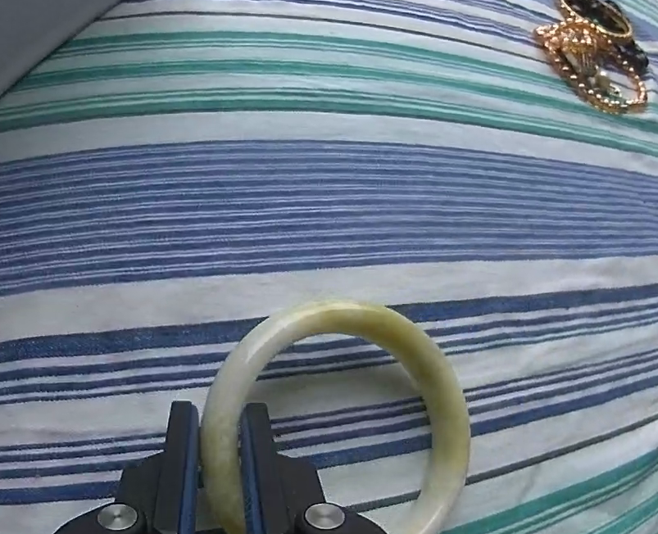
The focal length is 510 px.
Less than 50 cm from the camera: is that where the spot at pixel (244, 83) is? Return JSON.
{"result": true}
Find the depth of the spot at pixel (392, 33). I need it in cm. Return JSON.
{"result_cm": 23.5}
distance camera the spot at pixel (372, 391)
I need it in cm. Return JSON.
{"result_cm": 15.0}
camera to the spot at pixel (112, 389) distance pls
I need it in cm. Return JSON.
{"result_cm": 12.6}
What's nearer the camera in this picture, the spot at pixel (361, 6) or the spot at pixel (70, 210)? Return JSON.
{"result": "spot at pixel (70, 210)"}
